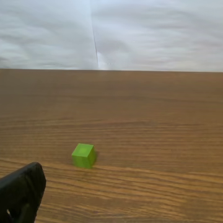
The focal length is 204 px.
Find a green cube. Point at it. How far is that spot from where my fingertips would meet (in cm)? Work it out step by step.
Where the fingertips would meet: at (141, 176), depth ≈ 9.9 cm
Green cube: at (83, 154), depth ≈ 31.4 cm
Ahead = object depth - fingertip depth = 31.4 - 9.9 = 21.5 cm
Right of the fingertips ≈ -8.8 cm
Down from the fingertips ≈ 3.3 cm
Distance = sqrt(ahead^2 + right^2 + down^2) = sqrt(21.5^2 + (-8.8)^2 + 3.3^2) = 23.5 cm
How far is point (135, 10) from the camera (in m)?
0.543
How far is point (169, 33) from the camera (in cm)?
56.7
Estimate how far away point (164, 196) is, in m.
0.275
